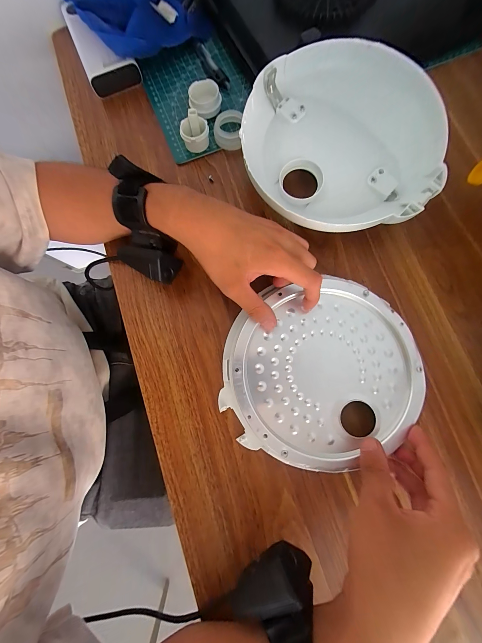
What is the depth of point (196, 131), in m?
0.295
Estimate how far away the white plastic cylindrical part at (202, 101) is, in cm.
32.0
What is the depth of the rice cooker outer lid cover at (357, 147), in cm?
28.4
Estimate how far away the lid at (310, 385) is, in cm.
25.8
